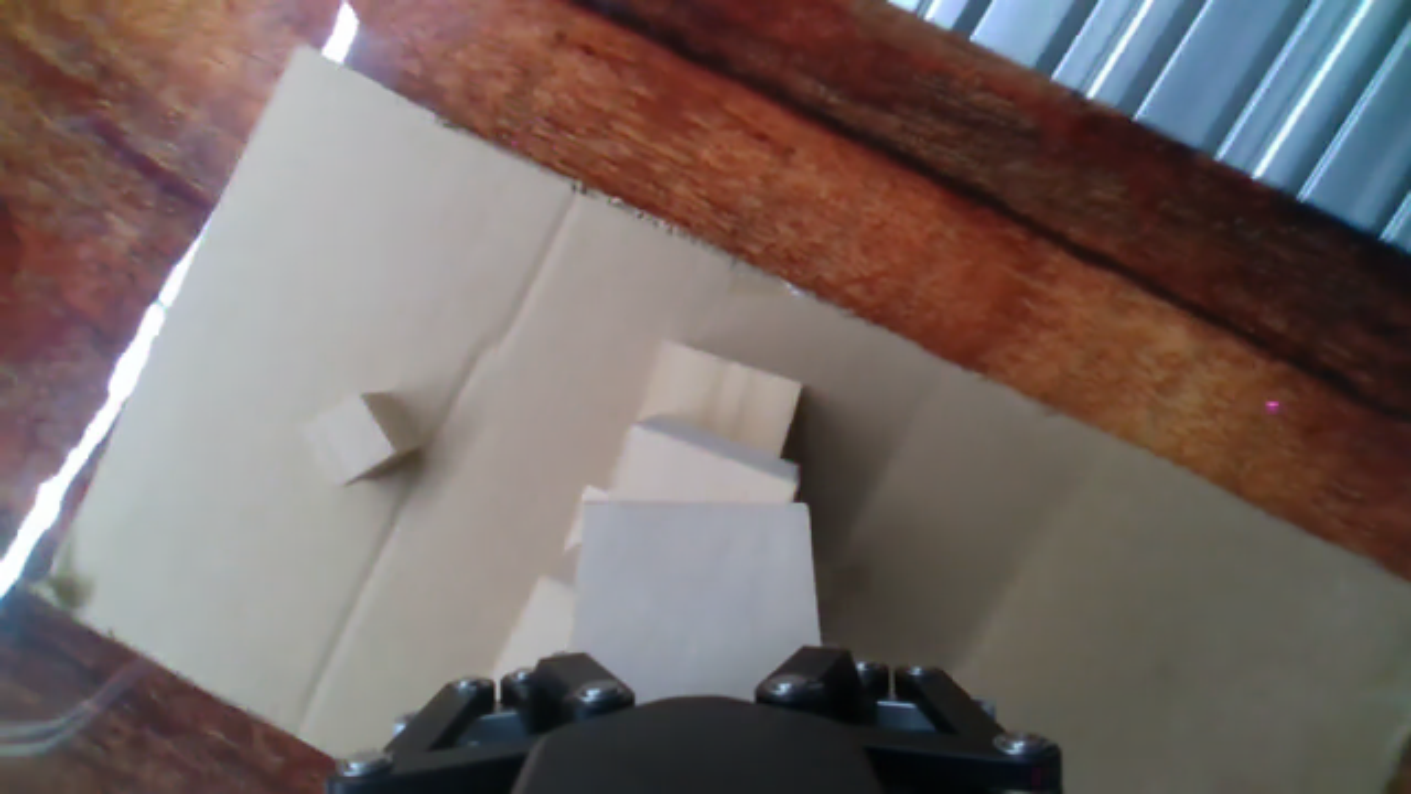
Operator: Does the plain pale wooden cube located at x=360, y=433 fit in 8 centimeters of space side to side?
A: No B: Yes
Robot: B
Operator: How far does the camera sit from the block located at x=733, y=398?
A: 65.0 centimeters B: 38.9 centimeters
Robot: B
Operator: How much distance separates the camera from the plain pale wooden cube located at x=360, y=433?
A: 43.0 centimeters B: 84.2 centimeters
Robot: A
